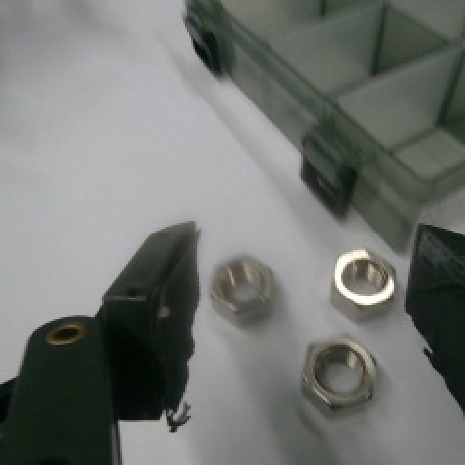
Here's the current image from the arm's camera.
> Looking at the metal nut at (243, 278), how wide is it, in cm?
2.1 cm
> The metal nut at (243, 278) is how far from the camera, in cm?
15.2 cm
